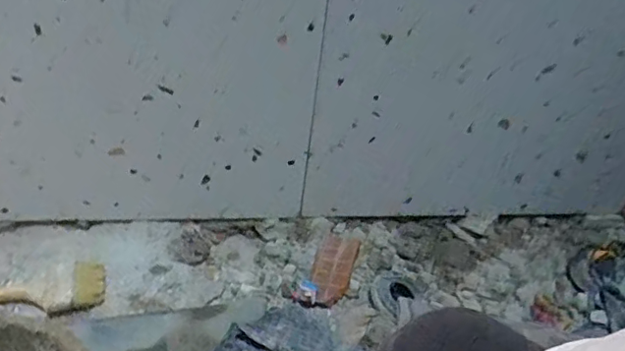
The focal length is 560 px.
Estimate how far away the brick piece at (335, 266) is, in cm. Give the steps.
Opposite edges: (343, 235), (323, 305)
Physical size ≈ 11.7 cm
Size in the image = sqrt((343 - 323)^2 + (305 - 235)^2) = 73 px
Distance from the camera = focal length * physical size / size in the image = 560 * 11.7 / 73 = 89.8 cm
